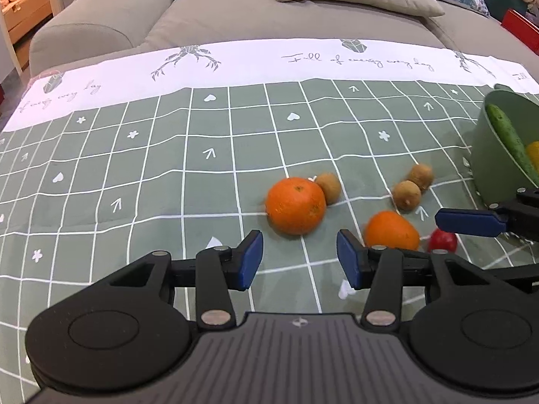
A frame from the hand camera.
Not the length, the width: how wide is the orange at x=294, y=204?
[A] 2.8 cm [B] 4.6 cm
B
What's the distance between the green bowl at x=497, y=175 and the green cucumber at x=500, y=120?
[A] 4.9 cm [B] 3.0 cm [C] 8.2 cm
C
Which is farther out, the green cucumber or the orange at x=294, y=204?
[A] the green cucumber [B] the orange
A
Could you estimate how far the green bowl is from the camera?
[A] 13.2 cm [B] 21.2 cm
B
